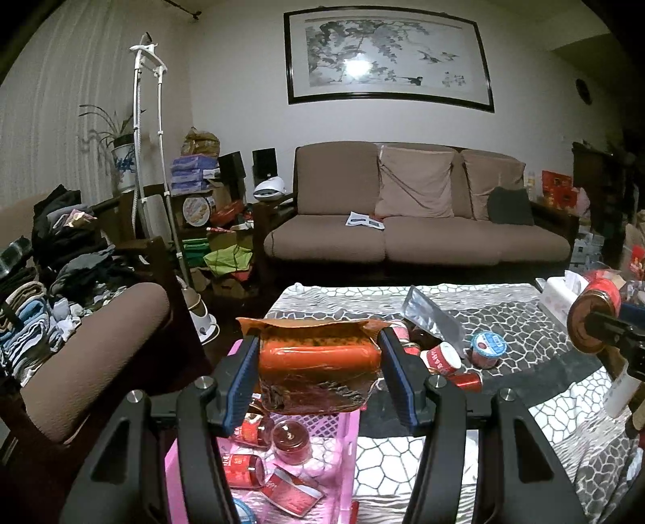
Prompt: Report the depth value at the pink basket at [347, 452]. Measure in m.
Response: It's roughly 0.203 meters from the lens.

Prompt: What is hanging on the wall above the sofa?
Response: A framed picture

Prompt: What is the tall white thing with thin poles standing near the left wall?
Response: It looks like a garment steamer stand.

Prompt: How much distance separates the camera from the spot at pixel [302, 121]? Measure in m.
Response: Estimated at 1.682 meters.

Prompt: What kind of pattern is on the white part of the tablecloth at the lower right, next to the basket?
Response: It has a net-like pattern of dark lines forming irregular cells.

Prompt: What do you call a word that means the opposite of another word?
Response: An antonym

